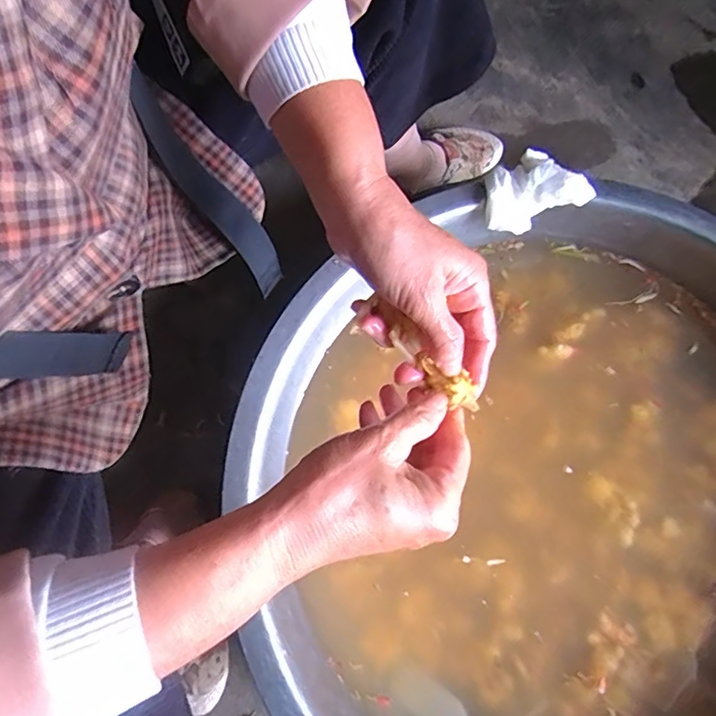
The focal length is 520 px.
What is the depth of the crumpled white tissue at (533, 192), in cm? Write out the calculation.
Opposite edges: (487, 228), (588, 180)
Real size ≈ 12.2 cm
Size in the image = √((588 − 487)² + (228 − 180)²) = 112 px
Depth = focal length × real size / size in the image = 520 × 12.2 / 112 = 56.6 cm
